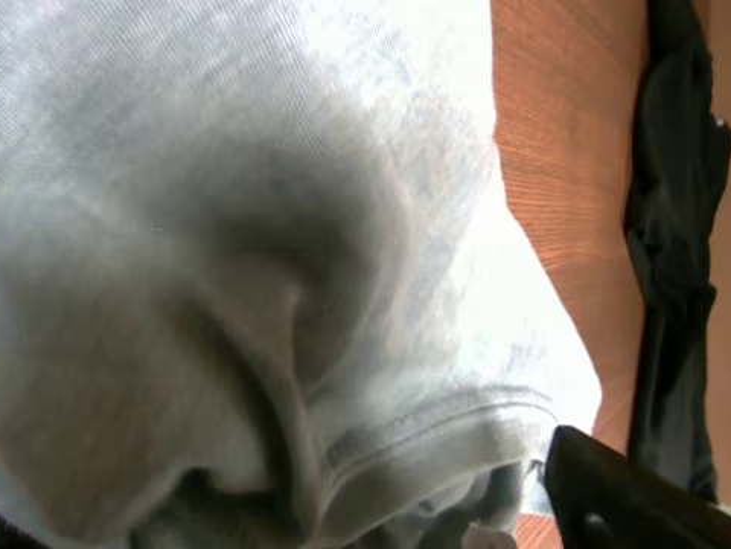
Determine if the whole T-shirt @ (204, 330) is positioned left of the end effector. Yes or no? Yes
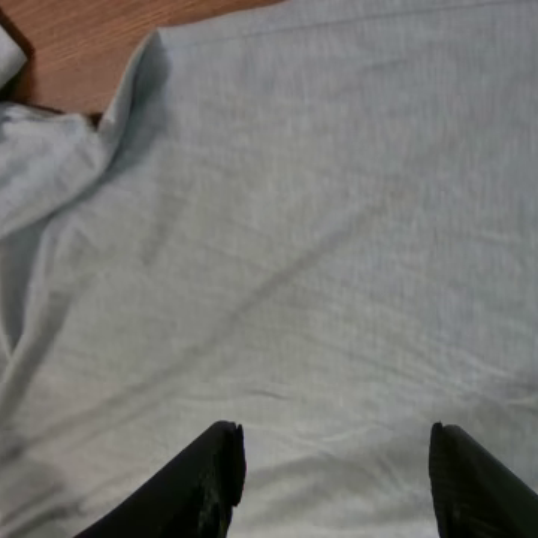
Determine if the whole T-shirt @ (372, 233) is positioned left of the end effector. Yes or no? No
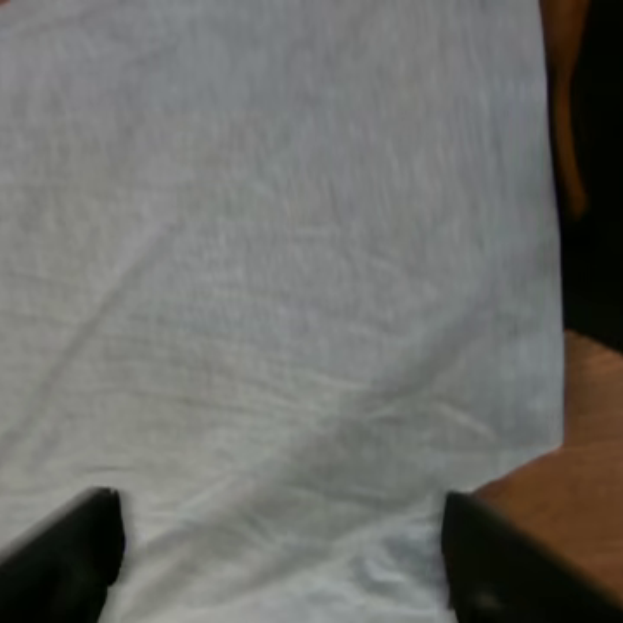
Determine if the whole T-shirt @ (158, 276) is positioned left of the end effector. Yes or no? Yes
